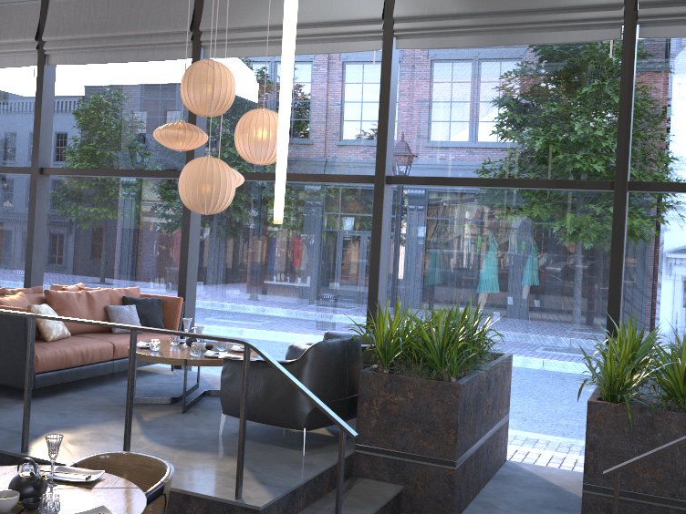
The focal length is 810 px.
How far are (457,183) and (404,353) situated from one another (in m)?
1.96

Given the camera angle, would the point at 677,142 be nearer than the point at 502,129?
No

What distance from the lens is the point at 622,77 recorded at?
6.64 m

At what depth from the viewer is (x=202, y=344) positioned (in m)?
6.66

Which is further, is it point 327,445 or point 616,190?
point 616,190

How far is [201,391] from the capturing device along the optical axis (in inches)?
283

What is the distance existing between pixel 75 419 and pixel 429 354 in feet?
8.55

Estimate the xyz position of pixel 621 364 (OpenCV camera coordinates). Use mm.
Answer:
(1673, 643, 4976)

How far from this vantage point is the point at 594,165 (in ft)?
22.7

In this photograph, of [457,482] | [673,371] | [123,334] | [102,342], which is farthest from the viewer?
[123,334]

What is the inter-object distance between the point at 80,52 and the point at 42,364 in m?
3.97

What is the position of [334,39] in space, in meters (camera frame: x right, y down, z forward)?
(-0.08, -2.07, 7.63)

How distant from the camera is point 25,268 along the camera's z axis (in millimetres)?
9000

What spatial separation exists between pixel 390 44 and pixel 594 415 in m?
3.92

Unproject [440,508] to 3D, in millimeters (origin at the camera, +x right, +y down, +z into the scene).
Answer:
(627, 1627, 5335)

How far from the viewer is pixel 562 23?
22.4ft

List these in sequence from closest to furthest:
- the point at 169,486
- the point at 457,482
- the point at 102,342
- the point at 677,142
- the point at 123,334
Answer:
the point at 169,486
the point at 457,482
the point at 102,342
the point at 123,334
the point at 677,142

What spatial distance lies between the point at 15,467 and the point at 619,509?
342 cm

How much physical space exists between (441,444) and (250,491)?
142 centimetres

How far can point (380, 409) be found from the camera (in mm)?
5485

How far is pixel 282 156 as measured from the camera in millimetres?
3042

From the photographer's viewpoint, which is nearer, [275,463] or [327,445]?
[275,463]

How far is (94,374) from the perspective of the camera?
6.93m
